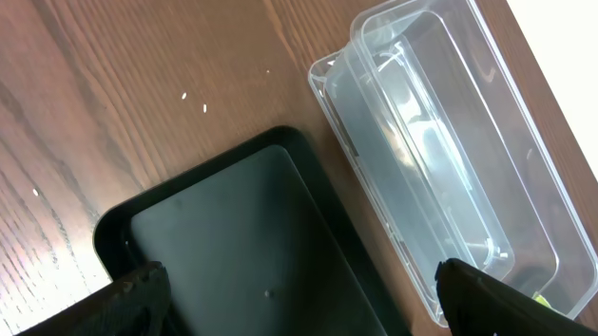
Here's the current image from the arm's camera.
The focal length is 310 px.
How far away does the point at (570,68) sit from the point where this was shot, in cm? 41.8 cm
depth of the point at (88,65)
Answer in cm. 27.1 cm
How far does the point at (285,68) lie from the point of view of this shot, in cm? 32.8 cm
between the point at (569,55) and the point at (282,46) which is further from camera The point at (569,55)
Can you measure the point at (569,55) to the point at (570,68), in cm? 1.8 cm
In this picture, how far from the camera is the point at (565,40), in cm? 40.8 cm
